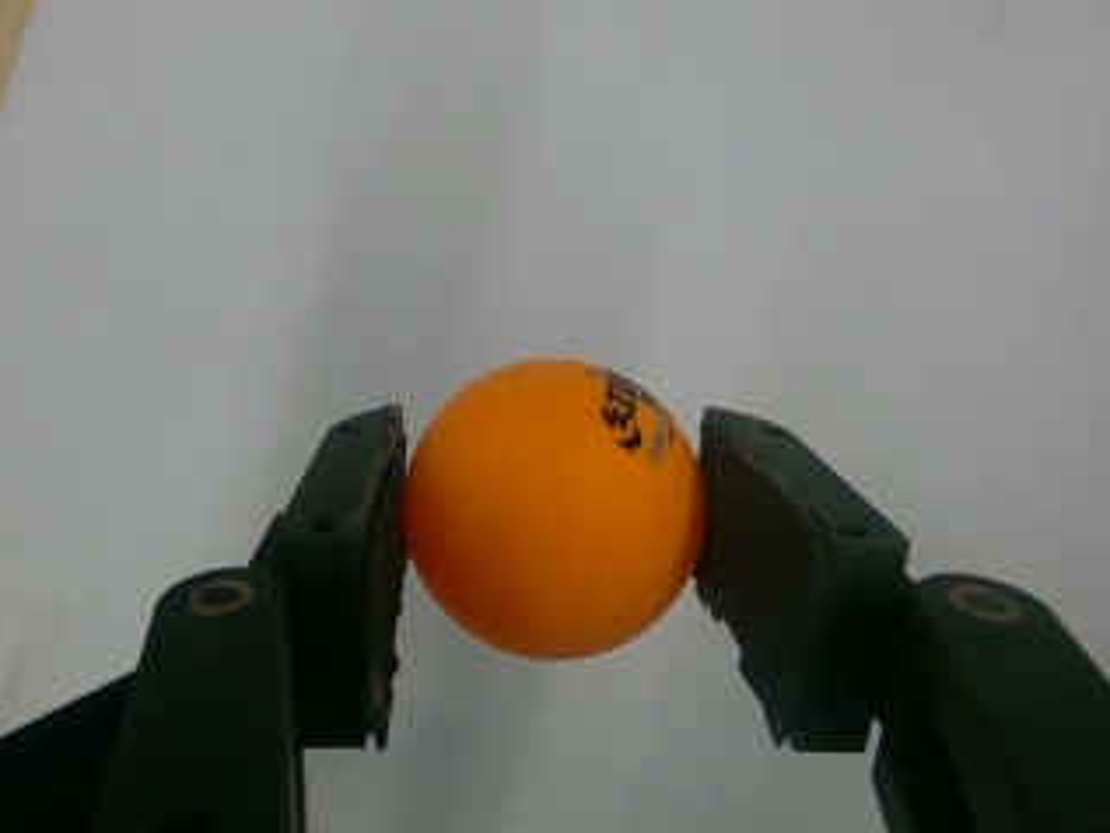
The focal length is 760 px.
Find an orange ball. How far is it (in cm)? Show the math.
Location: (555, 481)
Edges: (407, 509), (702, 509)
Size in pixels = 702 - 407 = 295 px
True size ≈ 3.4 cm
Depth = focal length * true size / size in pixels = 760 * 3.4 / 295 = 8.8 cm
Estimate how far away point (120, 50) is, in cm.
29.6
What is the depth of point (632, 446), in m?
0.081
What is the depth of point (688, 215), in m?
0.233
